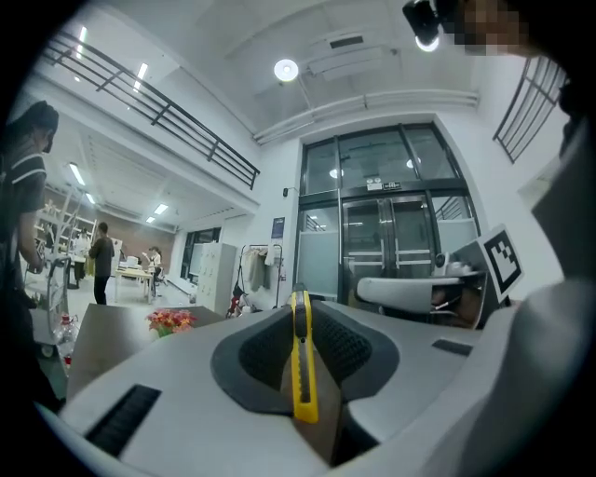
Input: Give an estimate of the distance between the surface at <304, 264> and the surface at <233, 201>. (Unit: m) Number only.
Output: 1.93
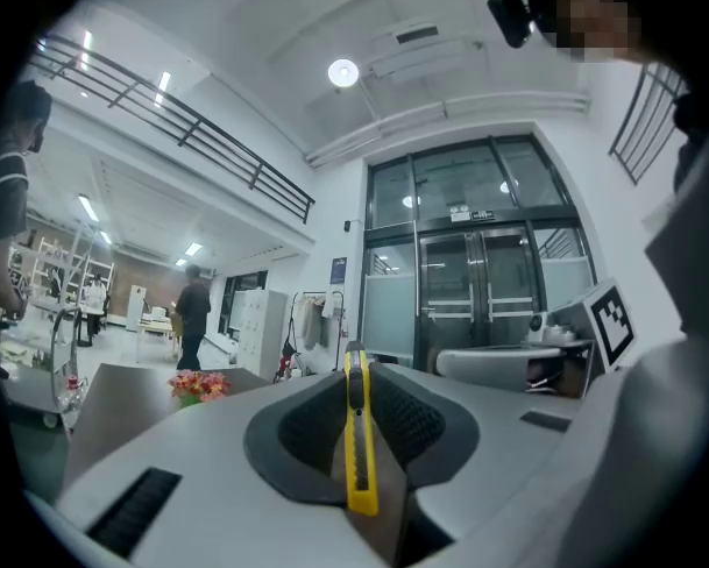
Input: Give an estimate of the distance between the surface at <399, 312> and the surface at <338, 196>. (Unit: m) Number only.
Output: 2.54
